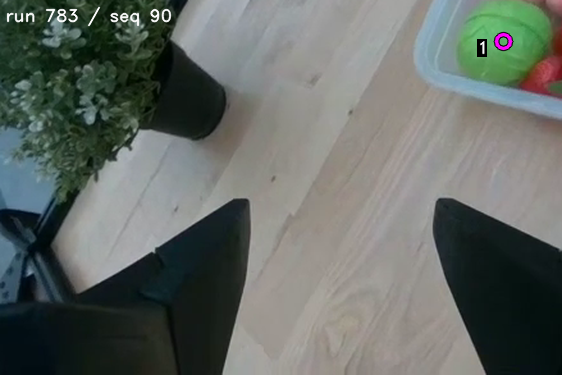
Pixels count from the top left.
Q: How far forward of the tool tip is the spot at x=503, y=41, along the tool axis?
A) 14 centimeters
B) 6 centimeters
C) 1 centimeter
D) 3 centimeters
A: A
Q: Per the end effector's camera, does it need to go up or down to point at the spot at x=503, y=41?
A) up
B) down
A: A
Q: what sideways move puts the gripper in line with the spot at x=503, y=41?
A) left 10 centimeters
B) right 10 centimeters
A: B
